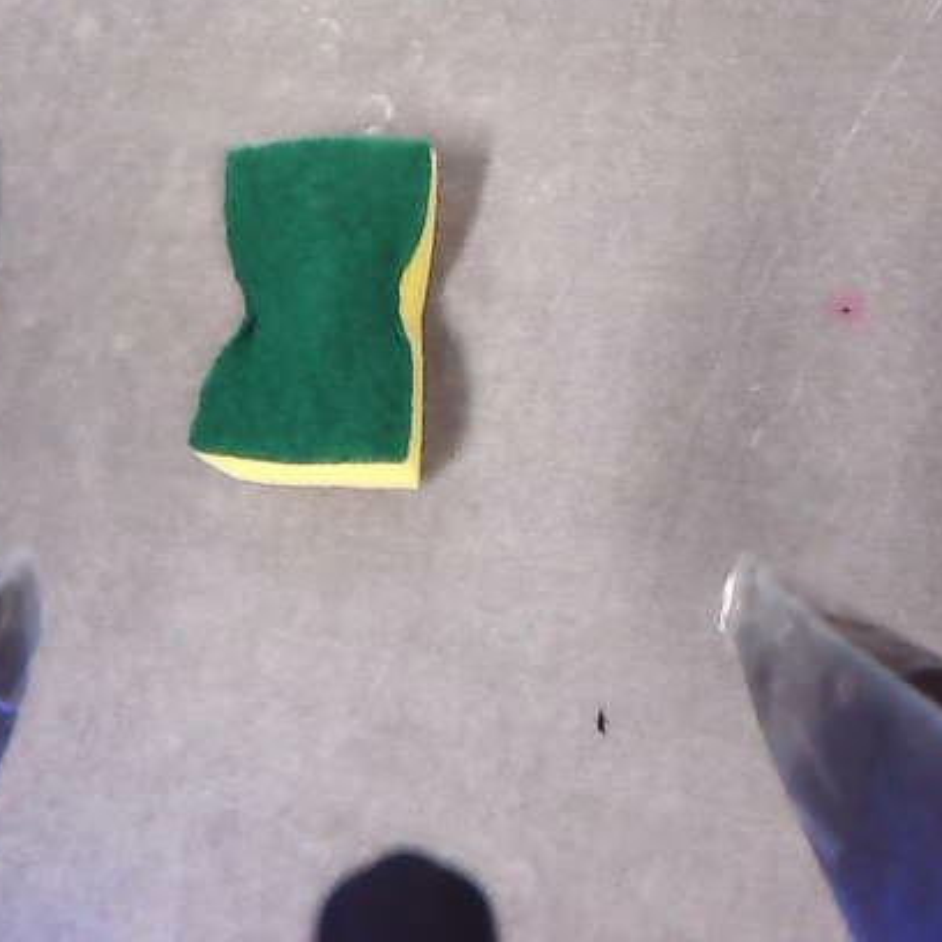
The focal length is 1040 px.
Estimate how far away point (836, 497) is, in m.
0.28
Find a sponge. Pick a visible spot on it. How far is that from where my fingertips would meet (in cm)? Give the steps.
Where the fingertips would meet: pixel (389, 585), depth ≈ 13.4 cm
Sponge: pixel (319, 312), depth ≈ 30.1 cm
Forward = object depth − fingertip depth = 30.1 − 13.4 = 16.7 cm
Right of the fingertips ≈ -2.0 cm
Down from the fingertips ≈ -4.7 cm
Straight-line distance = √(forward² + right² + down²) = √(16.7² + (-2.0)² + (-4.7)²) = 17.5 cm
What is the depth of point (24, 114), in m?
0.40
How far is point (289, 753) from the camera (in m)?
0.30
